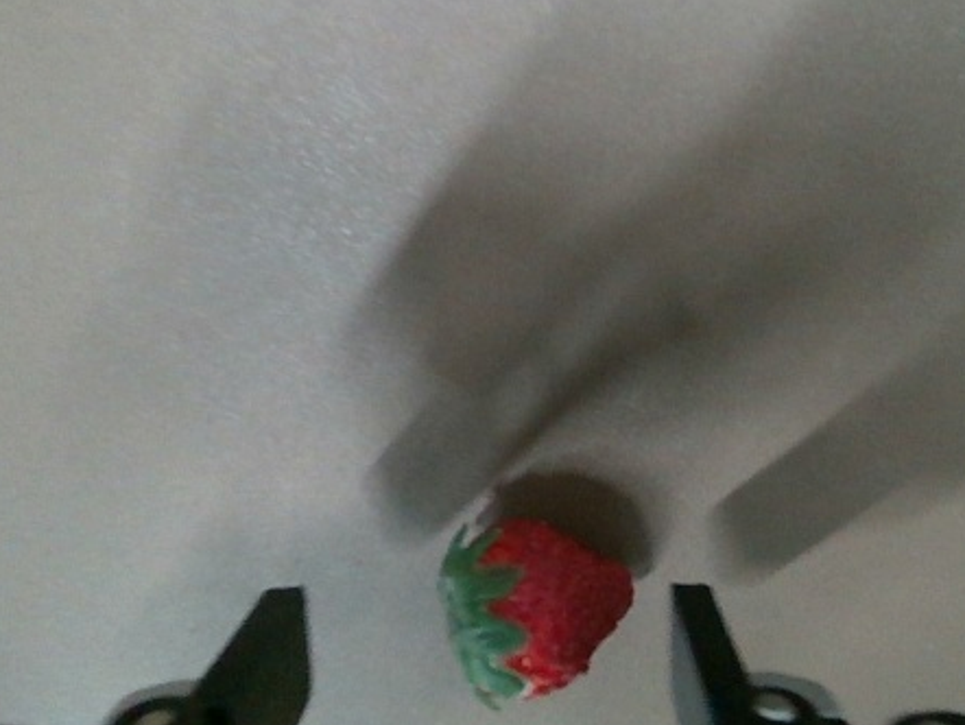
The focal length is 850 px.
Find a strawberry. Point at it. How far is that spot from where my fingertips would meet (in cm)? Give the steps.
Where the fingertips would meet: at (489, 616), depth ≈ 16.4 cm
Strawberry: at (531, 599), depth ≈ 15.4 cm
Ahead = object depth − fingertip depth = 15.4 − 16.4 = -1.0 cm
Right of the fingertips ≈ 0.8 cm
Down from the fingertips ≈ -0.7 cm
Distance = √(ahead² + right² + down²) = √((-1.0)² + 0.8² + (-0.7)²) = 1.5 cm
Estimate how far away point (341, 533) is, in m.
0.181
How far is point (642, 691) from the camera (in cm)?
19.0
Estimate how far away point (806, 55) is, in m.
0.122
